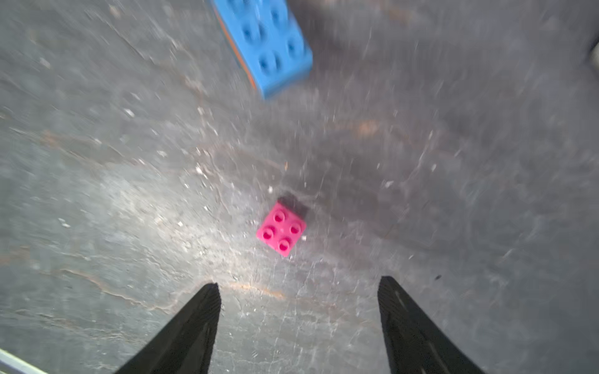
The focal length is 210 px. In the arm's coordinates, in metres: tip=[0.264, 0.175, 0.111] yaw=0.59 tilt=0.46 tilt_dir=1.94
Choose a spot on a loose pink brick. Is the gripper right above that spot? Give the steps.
Loose pink brick: pixel (281, 229)
Spot straight below the gripper: (285, 244)
Gap right in the image ≈ -0.004 m
Gap up in the image ≈ 0.011 m
Image right, in the arm's axes = (cos(yaw), sin(yaw)) = (cos(0.59), sin(0.59)) = (0.831, 0.556)
Image up, in the arm's axes = (-sin(yaw), cos(yaw)) = (-0.556, 0.831)
Move = gap right × image right + gap up × image up = -0.004 × (0.831, 0.556) + 0.011 × (-0.556, 0.831) = (-0.009, 0.007) m
New position = tip + move = (0.264, 0.175) + (-0.009, 0.007) = (0.255, 0.182) m
Distance to move = √((-0.009)² + 0.007²) = 0.011 m
Lined up (within 0.02 m)? 0.011 < 0.02, so yes
